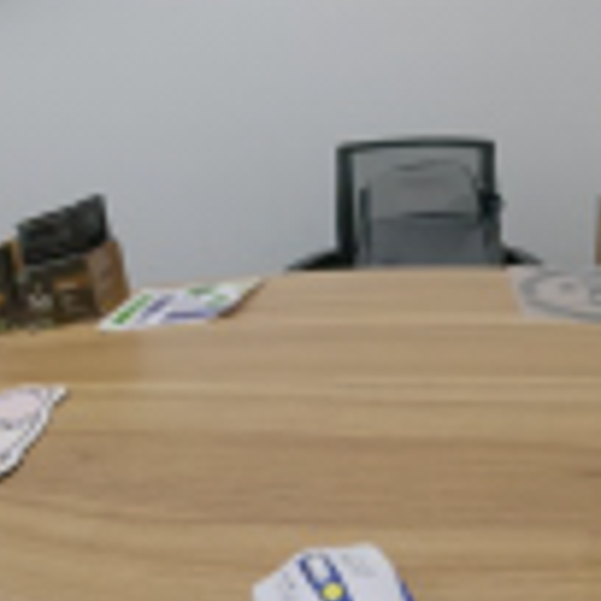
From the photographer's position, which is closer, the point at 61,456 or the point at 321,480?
the point at 321,480

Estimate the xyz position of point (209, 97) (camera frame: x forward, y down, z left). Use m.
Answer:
(1.761, -0.755, 0.349)

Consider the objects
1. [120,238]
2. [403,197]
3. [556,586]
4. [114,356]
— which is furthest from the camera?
[120,238]

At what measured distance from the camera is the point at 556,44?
1371 mm

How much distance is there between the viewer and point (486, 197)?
1184 mm

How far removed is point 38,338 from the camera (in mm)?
689

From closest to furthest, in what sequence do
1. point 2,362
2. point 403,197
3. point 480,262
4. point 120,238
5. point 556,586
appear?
1. point 556,586
2. point 2,362
3. point 480,262
4. point 403,197
5. point 120,238

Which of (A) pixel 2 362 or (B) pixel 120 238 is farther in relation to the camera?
(B) pixel 120 238

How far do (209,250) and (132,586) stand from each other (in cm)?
178.1

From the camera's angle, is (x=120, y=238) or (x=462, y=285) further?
(x=120, y=238)

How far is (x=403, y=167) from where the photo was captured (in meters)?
1.249

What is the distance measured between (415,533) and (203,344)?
1.128 ft

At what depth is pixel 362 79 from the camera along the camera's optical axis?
1604 millimetres

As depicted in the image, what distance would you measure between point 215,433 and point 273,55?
1.604 metres

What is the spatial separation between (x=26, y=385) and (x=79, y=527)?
0.969ft

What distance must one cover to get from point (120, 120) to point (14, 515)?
1.870 m

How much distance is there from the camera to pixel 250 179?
182.9cm

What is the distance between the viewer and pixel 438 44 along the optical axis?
149.2cm

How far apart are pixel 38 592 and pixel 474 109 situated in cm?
167.3

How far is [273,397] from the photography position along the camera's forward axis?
401 millimetres

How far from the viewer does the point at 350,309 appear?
22.12 inches

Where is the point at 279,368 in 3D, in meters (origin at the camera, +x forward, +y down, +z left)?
(0.451, 0.058, 0.018)

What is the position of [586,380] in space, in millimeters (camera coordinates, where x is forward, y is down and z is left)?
(354, 54, -221)
